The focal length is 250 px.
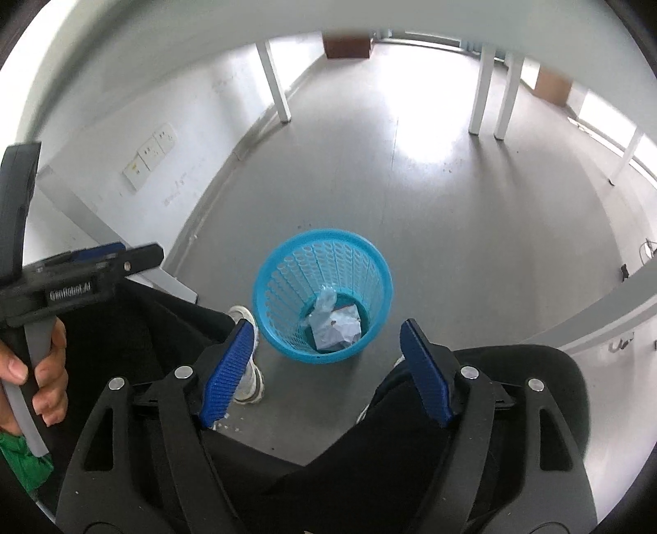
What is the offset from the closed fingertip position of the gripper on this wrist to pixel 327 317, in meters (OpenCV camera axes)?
(0.001, 0.111, 0.517)

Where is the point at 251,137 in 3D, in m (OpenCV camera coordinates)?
(-0.393, -0.639, 1.167)

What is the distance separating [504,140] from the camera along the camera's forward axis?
3.184 feet

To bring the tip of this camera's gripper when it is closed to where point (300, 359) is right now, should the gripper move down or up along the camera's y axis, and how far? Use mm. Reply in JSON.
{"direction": "down", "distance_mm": 134}

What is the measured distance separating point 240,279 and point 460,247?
2.396ft

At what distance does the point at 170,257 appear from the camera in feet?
2.688

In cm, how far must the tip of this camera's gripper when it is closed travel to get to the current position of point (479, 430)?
9.2

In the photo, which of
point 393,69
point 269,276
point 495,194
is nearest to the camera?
point 269,276

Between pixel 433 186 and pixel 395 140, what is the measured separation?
0.329 metres

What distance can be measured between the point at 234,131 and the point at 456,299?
1155mm

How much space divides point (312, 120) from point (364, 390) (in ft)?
4.159

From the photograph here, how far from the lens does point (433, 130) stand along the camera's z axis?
1050mm

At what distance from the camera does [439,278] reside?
69.7 cm

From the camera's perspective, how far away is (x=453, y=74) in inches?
57.39

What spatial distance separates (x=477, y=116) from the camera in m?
0.917

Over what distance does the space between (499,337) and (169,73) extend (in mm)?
1363

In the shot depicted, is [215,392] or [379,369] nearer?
[215,392]

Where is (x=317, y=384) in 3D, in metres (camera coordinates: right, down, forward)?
(-0.025, 0.327, 0.610)

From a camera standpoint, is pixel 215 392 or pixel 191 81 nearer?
pixel 215 392

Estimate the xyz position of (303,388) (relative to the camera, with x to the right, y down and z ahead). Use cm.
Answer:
(-6.3, 34.0, 60.8)

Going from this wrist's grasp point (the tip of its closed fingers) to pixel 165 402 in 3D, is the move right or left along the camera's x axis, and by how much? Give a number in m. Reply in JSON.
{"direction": "left", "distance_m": 0.052}

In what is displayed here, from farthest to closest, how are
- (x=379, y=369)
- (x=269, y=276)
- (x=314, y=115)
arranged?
(x=314, y=115)
(x=379, y=369)
(x=269, y=276)

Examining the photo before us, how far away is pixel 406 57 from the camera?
1.714m

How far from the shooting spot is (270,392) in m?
0.612

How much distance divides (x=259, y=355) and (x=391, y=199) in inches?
26.67

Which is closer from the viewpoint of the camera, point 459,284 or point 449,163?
point 459,284

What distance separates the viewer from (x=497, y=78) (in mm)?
1437
